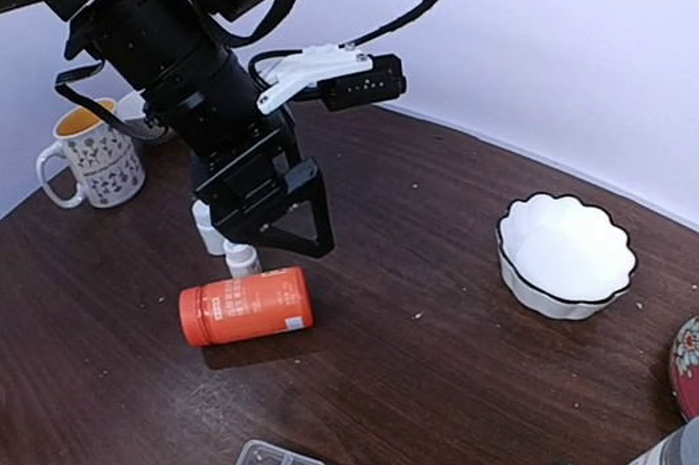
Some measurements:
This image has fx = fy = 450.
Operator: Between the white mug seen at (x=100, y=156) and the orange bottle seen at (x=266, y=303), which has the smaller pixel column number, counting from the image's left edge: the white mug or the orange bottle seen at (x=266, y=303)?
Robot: the white mug
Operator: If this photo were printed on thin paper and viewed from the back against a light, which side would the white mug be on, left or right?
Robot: right
